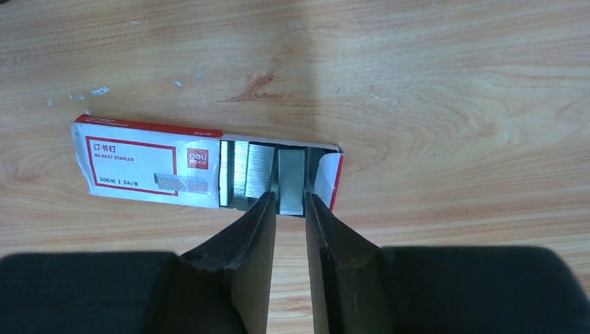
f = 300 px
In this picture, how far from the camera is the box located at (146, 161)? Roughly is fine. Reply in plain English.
I'd estimate 14 cm.
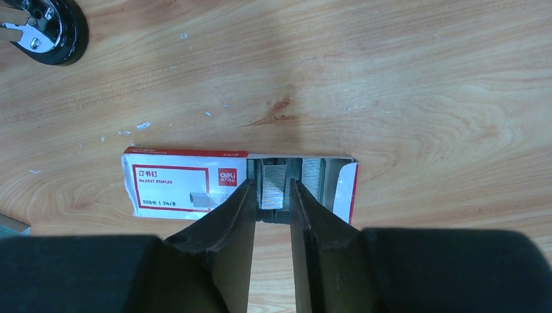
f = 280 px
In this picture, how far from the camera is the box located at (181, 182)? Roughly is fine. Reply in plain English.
I'd estimate 15 cm.
